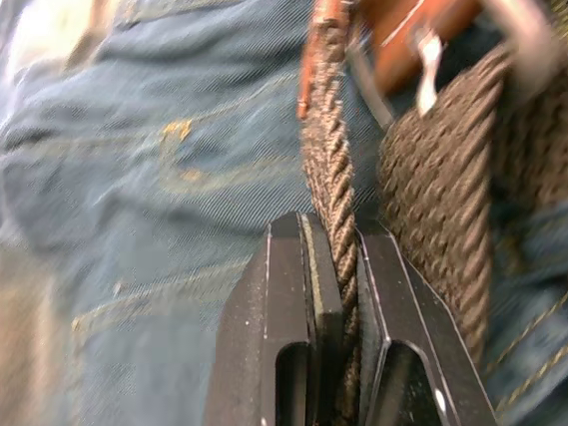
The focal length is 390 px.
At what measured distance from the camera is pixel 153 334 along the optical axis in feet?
0.593

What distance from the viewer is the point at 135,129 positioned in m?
0.217

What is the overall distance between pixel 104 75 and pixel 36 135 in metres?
0.056

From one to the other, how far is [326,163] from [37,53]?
355 mm

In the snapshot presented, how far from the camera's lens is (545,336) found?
0.297 feet

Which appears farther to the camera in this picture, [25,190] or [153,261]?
[25,190]

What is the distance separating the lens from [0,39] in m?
0.395

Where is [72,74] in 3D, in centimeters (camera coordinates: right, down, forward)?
(-14.6, -9.6, 27.6)

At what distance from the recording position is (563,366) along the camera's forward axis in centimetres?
8.7

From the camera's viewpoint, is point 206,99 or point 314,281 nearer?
point 314,281

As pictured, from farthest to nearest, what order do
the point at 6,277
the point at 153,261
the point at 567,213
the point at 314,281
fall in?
1. the point at 6,277
2. the point at 153,261
3. the point at 567,213
4. the point at 314,281

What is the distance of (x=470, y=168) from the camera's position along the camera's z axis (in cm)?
7.7

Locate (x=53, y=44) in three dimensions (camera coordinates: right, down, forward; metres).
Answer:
(-0.186, -0.136, 0.323)

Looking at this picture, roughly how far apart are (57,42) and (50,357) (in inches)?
9.66

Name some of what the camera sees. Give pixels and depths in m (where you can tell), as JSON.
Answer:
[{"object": "silver buckle", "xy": [431, 51], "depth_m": 0.098}, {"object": "braided strand", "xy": [337, 195]}]

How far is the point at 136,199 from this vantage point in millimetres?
202

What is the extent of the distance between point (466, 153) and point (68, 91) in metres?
0.260

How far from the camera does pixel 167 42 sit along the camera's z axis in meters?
0.225
